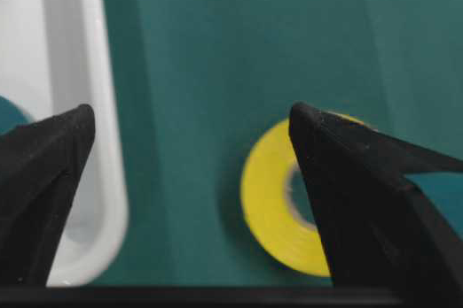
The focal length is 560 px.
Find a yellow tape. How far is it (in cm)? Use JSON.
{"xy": [268, 196], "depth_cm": 25.7}
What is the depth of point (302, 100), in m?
0.284
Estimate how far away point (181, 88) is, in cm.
29.4
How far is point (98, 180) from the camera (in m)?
0.249
